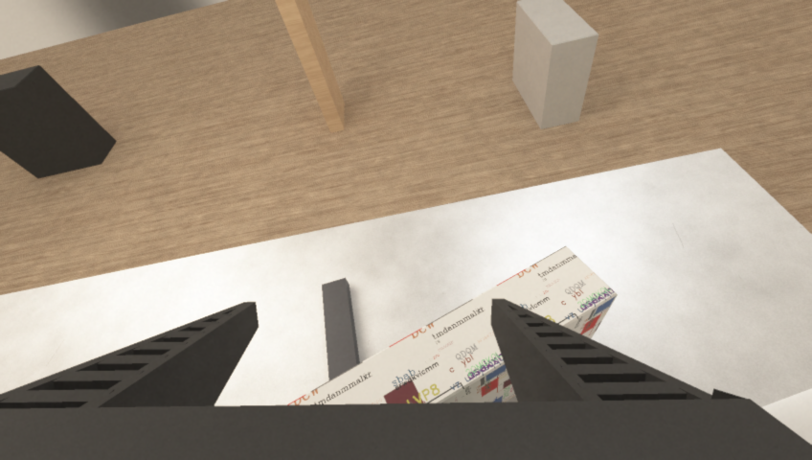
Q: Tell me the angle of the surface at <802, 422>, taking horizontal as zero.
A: roughly 90 deg
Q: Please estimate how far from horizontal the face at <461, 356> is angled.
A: roughly 0 deg
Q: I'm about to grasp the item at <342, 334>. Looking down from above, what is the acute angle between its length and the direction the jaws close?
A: roughly 78 deg
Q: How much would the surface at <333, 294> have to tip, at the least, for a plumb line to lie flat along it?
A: roughly 90 deg
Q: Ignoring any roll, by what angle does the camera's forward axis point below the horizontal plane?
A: roughly 51 deg
